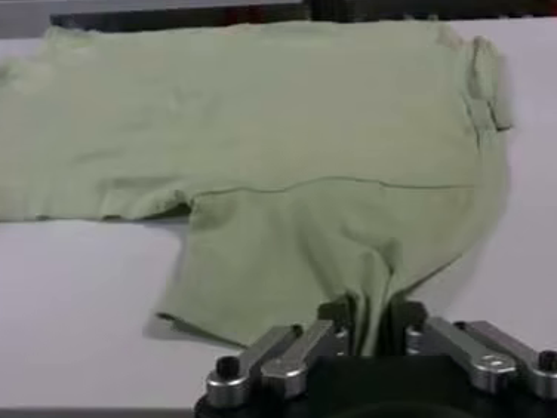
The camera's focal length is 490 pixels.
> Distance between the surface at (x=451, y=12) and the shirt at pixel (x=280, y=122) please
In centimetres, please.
127 cm
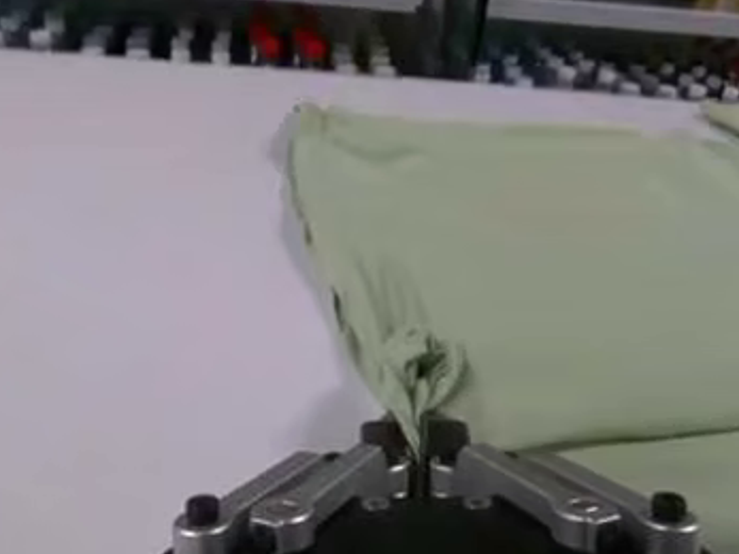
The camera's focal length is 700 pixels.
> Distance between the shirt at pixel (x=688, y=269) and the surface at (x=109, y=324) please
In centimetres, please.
25 cm
